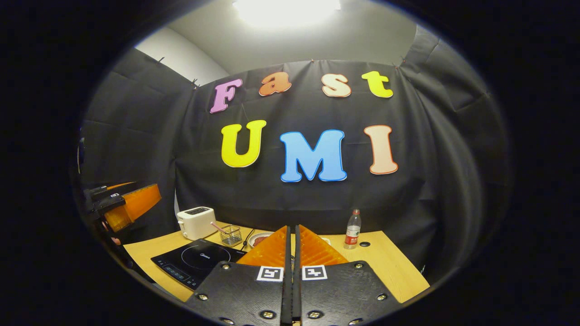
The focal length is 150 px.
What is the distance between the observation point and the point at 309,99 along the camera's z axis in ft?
2.778

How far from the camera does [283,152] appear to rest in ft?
2.701

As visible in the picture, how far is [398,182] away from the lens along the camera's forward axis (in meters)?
0.630

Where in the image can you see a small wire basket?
(232, 234)

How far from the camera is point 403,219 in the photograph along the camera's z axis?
0.600 metres

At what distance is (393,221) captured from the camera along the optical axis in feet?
2.037

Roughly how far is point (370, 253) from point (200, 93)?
178.9cm

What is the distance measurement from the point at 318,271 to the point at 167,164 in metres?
1.211

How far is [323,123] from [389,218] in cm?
73.2

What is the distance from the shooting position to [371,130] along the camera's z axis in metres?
0.715

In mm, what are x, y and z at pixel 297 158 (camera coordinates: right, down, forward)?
(38, -49, 794)

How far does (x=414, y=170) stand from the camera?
60.4cm

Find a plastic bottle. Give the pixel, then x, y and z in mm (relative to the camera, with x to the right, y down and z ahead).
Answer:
(353, 228), at (266, 303, 532)

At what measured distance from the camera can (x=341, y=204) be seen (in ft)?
2.319

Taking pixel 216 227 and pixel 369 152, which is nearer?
pixel 216 227

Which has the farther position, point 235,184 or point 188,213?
point 235,184

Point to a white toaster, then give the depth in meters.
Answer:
(195, 223), 0.561 meters

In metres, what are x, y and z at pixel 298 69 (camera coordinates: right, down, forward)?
(0.062, -0.873, 0.916)

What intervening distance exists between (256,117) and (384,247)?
111.7 cm

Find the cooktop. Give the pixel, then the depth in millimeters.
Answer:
[199, 260], 336 millimeters
